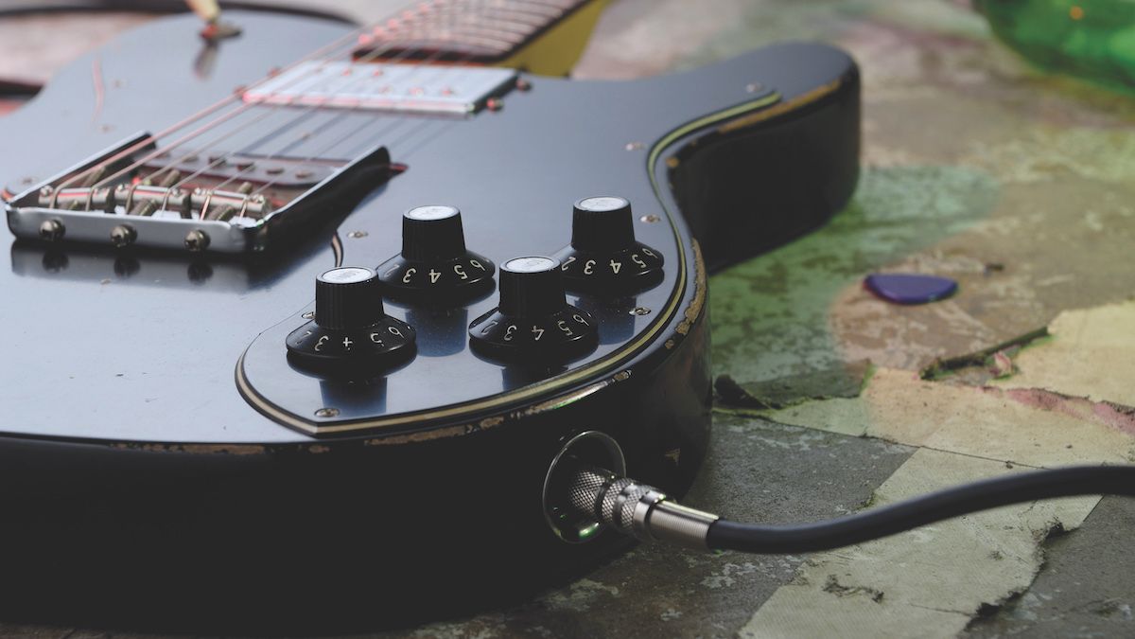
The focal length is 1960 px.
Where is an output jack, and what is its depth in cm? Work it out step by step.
Pixel: (558, 481)
Opposite edges: (557, 536), (598, 431)
Apparent span = √((598 - 557)² + (536 - 431)²) = 113 px
Actual span ≈ 2.4 cm
Distance from the camera = focal length × actual span / apparent span = 1960 × 2.4 / 113 = 41.6 cm
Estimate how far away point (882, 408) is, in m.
0.528
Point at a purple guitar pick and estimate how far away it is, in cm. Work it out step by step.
Pixel: (909, 287)
Opposite edges: (863, 284), (957, 289)
Apparent span = √((957 - 863)² + (289 - 284)²) = 94 px
Actual span ≈ 3.0 cm
Distance from the camera = focal length × actual span / apparent span = 1960 × 3.0 / 94 = 62.6 cm
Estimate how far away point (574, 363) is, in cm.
42.0
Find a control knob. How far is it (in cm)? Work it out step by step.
Pixel: (533, 316)
Opposite edges: (481, 315), (597, 331)
Apparent span = √((597 - 481)² + (331 - 315)²) = 117 px
Actual span ≈ 2.5 cm
Distance from the camera = focal length × actual span / apparent span = 1960 × 2.5 / 117 = 41.9 cm
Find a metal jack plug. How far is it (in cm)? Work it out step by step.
Pixel: (632, 507)
Opposite edges: (563, 479), (705, 536)
Apparent span = √((705 - 563)² + (536 - 479)²) = 153 px
Actual span ≈ 3.2 cm
Distance from the camera = focal length × actual span / apparent span = 1960 × 3.2 / 153 = 41.0 cm
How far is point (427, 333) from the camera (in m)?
0.436
